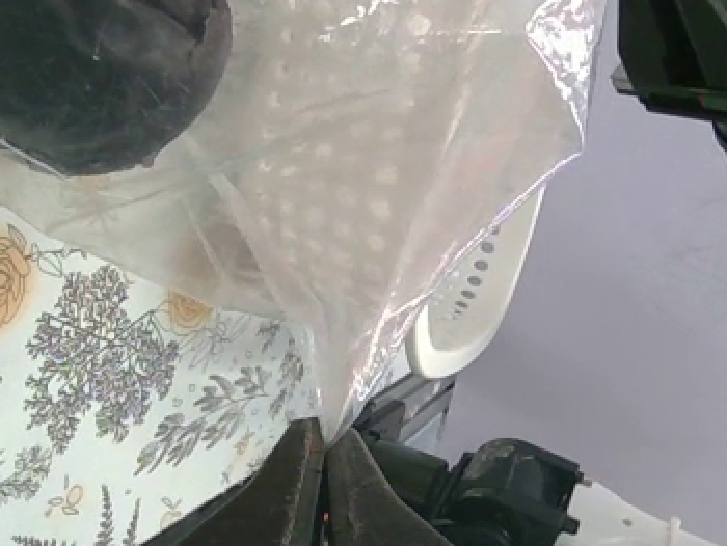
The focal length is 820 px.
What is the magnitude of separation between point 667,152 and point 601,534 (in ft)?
1.313

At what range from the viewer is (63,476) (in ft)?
0.835

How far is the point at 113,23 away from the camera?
13.7cm

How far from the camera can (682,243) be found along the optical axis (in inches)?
29.91

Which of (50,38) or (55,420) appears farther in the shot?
(55,420)

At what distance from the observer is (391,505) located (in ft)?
0.329

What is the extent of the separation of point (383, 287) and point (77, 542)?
0.184m

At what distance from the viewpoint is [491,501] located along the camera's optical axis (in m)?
0.495

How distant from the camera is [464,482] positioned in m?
0.517

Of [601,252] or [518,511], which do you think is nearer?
[518,511]

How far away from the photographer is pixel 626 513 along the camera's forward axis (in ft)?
1.651

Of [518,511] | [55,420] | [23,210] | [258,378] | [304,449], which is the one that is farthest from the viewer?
[518,511]

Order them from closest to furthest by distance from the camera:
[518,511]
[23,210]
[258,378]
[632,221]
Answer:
[23,210] < [258,378] < [518,511] < [632,221]

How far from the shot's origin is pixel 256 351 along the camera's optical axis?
1.227 feet

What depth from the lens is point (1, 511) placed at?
22.9 cm

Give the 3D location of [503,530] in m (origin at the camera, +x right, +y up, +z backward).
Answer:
(0.086, -0.158, -0.493)

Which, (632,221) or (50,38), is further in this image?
(632,221)

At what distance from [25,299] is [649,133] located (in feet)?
2.158

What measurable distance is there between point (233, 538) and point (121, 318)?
0.190 m

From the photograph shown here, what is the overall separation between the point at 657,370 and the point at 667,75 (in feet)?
1.720

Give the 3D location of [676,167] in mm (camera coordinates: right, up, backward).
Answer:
(282, 94, -755)

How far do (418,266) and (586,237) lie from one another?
0.668 m

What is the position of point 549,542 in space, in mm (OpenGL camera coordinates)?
(112, -163, -483)
